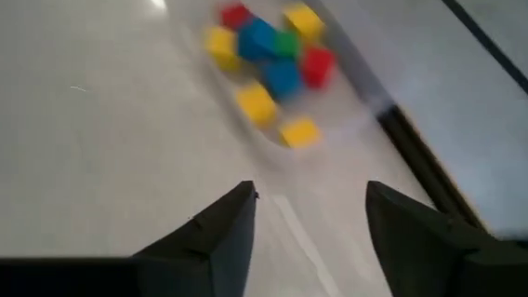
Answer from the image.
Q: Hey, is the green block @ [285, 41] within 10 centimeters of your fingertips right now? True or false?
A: False.
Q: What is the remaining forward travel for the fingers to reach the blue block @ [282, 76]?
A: 21 centimeters.
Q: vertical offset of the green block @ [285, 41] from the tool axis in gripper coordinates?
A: Up: 5 centimeters.
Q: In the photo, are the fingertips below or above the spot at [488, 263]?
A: Above.
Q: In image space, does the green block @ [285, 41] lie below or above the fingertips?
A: Above.
